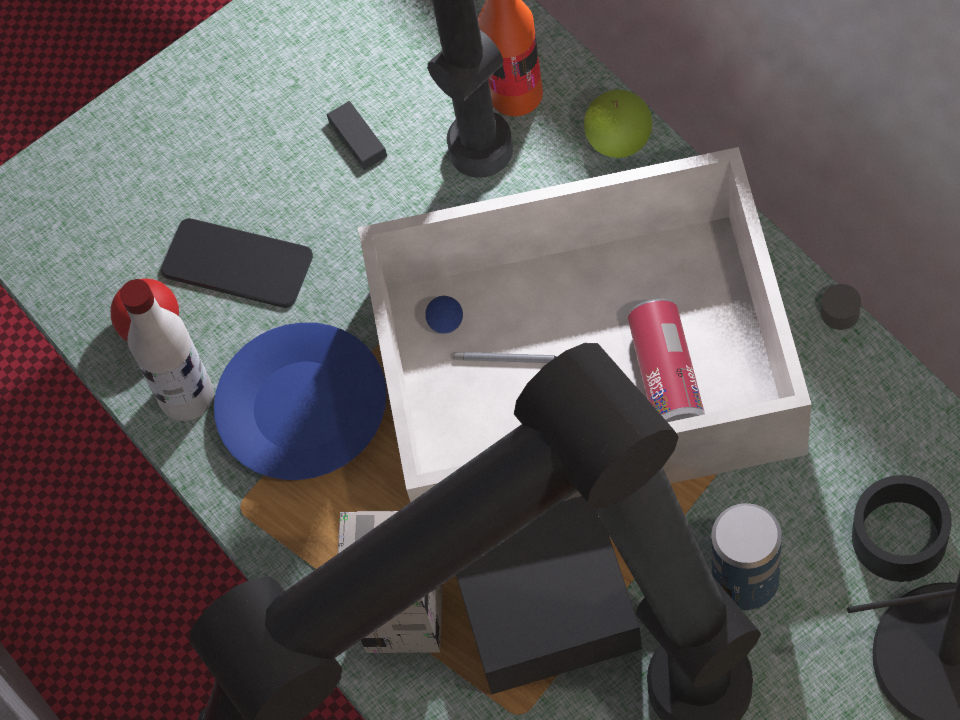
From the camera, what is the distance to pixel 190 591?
10.142ft

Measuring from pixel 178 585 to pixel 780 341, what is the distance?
1.193 metres

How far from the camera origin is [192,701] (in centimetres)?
302.0

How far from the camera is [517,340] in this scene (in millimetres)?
2359

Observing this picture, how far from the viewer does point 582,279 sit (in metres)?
2.384

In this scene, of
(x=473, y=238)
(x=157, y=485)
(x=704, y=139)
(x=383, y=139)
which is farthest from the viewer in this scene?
(x=157, y=485)

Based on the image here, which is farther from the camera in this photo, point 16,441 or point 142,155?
point 16,441

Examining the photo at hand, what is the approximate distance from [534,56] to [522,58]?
0.024 m

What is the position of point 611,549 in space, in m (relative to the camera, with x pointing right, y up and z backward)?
(0.128, -0.184, -2.179)

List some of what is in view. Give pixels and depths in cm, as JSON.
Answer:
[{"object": "ball", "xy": [444, 314], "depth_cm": 233.9}, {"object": "block", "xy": [356, 135], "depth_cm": 247.7}]

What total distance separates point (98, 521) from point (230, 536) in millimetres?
902

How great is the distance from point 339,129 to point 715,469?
581 mm

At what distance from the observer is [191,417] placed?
2356mm

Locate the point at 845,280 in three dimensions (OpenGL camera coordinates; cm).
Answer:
(42.4, 9.2, -260.1)

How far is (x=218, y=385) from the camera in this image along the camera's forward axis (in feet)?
7.718

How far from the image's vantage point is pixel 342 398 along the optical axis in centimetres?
234.8

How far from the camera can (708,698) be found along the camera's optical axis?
211.5 centimetres

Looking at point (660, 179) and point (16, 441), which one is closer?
point (660, 179)
